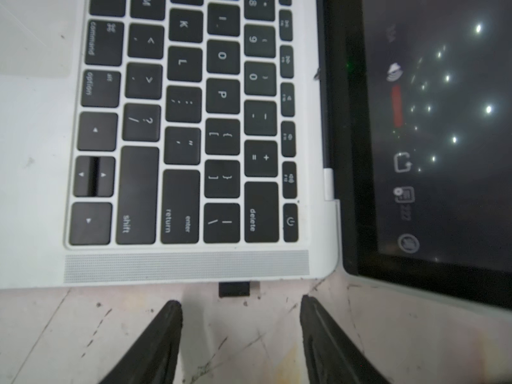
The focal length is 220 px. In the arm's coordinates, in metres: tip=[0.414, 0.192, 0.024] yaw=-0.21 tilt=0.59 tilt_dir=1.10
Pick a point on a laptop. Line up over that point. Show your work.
Laptop: at (2, 200)
Going straight down, the gripper lands at: (237, 301)
Gap right in the picture ≈ -0.100 m
Gap up in the picture ≈ 0.044 m
Picture right, in the arm's axes = (cos(yaw), sin(yaw)) = (cos(-0.21), sin(-0.21)) = (0.978, -0.208)
Picture up, in the arm's axes = (-sin(yaw), cos(yaw)) = (0.208, 0.978)
Move = gap right × picture right + gap up × picture up = -0.100 × (0.978, -0.208) + 0.044 × (0.208, 0.978) = (-0.089, 0.064) m
Target = tip + move = (0.414, 0.192) + (-0.089, 0.064) = (0.325, 0.256) m
Distance to move = √((-0.089)² + 0.064²) = 0.110 m
Lined up before the move (within 0.02 m)? 0.110 ≥ 0.02, so no
